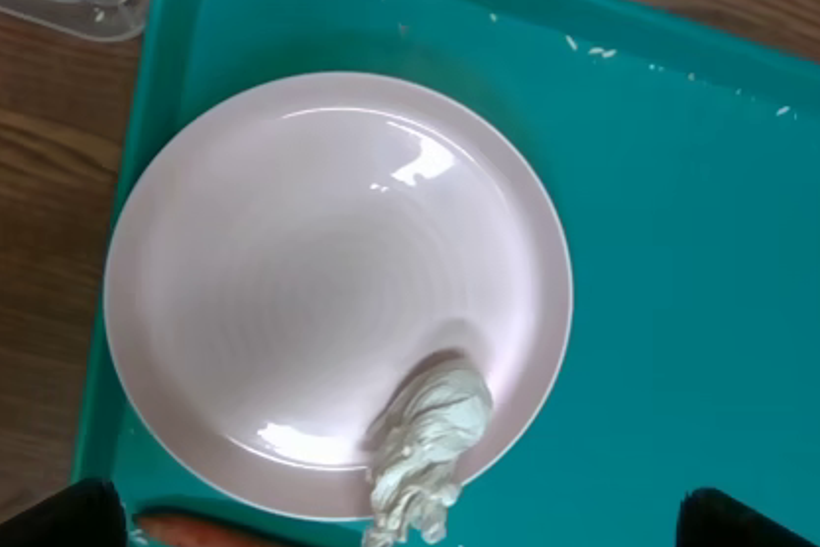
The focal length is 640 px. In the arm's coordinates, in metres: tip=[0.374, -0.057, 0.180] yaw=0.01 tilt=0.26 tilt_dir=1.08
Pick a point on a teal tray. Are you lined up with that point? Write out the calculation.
Teal tray: pixel (791, 205)
Spot straight below the gripper: (347, 268)
Offset right in the image ≈ 0.201 m
Offset up in the image ≈ 0.026 m
Image right, in the arm's axes = (cos(yaw), sin(yaw)) = (cos(0.01), sin(0.01)) = (1.000, 0.010)
Image up, in the arm's axes = (-sin(yaw), cos(yaw)) = (-0.010, 1.000)
Move = offset right × image right + offset up × image up = 0.201 × (1.000, 0.010) + 0.026 × (-0.010, 1.000) = (0.201, 0.028) m
New position = tip + move = (0.374, -0.057) + (0.201, 0.028) = (0.575, -0.029) m
Length of the move = √(0.201² + 0.028²) = 0.203 m
Lined up (within 0.02 m)? 0.203 ≥ 0.02, so no
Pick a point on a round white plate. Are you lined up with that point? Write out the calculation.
Round white plate: pixel (337, 246)
Spot straight below the gripper: (347, 268)
Offset right in the image ≈ -0.004 m
Offset up in the image ≈ 0.009 m
Image right, in the arm's axes = (cos(yaw), sin(yaw)) = (cos(0.01), sin(0.01)) = (1.000, 0.010)
Image up, in the arm's axes = (-sin(yaw), cos(yaw)) = (-0.010, 1.000)
Move = offset right × image right + offset up × image up = -0.004 × (1.000, 0.010) + 0.009 × (-0.010, 1.000) = (-0.004, 0.009) m
New position = tip + move = (0.374, -0.057) + (-0.004, 0.009) = (0.370, -0.048) m
Length of the move = √((-0.004)² + 0.009²) = 0.010 m
Lined up (within 0.02 m)? 0.010 < 0.02, so yes
